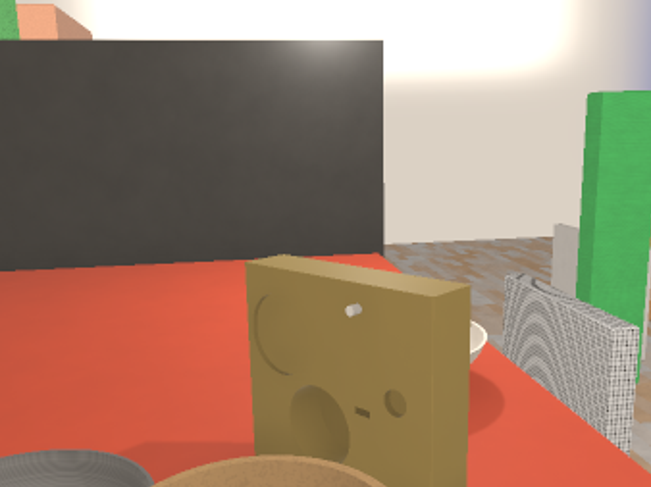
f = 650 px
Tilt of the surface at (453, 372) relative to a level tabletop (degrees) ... 90
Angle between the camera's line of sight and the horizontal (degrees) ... 9
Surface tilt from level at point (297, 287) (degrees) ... 89
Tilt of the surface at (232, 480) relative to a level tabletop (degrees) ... 86
